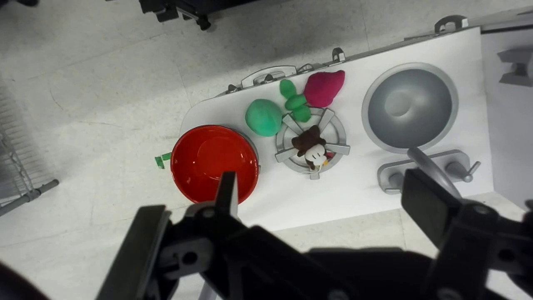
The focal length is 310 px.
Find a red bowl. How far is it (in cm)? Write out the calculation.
Pixel: (208, 158)
Opposite edges: (170, 163), (258, 164)
Size in pixels = √((258 − 170)² + (164 − 163)²) = 88 px
Real size ≈ 16.0 cm
Depth = focal length × real size / size in pixels = 310 × 16.0 / 88 = 56.4 cm
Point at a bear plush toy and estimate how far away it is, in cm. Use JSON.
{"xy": [308, 139], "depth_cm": 55.7}
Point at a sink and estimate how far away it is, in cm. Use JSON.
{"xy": [410, 108], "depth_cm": 56.7}
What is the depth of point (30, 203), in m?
1.274
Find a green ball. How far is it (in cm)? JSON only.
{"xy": [264, 117], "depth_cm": 52.9}
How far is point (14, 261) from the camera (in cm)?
136.1
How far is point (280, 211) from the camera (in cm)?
64.2
